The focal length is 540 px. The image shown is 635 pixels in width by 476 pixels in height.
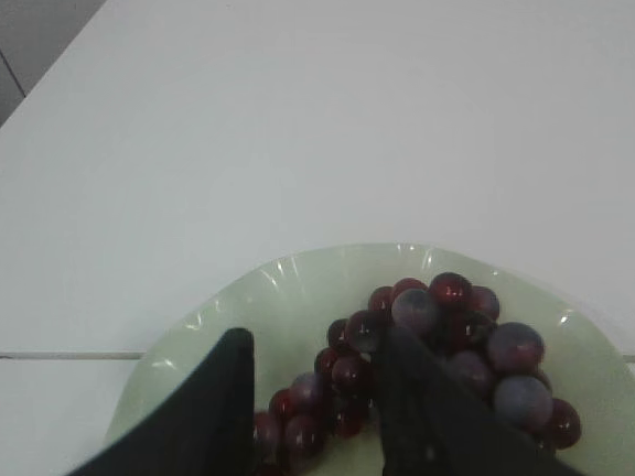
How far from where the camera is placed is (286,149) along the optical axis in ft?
1.412

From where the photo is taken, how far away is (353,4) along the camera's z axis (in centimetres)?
60.6

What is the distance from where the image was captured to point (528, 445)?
0.077m

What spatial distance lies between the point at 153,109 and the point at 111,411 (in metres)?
0.302

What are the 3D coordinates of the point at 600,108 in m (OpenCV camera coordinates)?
(0.216, -0.099, 0.420)

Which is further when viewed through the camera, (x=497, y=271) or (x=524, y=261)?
(x=524, y=261)

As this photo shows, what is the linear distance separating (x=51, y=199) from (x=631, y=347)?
0.400m

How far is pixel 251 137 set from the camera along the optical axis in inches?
17.66

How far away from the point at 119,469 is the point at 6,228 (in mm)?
395

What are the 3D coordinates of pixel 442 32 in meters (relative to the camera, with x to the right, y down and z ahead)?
(0.123, -0.203, 0.535)

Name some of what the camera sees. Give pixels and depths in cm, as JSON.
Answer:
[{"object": "grapes", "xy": [449, 328], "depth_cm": 22.0}]

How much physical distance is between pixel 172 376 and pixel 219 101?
0.317 meters

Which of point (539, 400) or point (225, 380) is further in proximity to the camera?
point (539, 400)

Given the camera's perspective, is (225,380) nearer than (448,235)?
Yes

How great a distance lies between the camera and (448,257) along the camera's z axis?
0.925 ft

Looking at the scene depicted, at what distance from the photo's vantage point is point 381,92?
47.3cm

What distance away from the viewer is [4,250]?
1.268 ft

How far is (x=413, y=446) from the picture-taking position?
0.088 metres
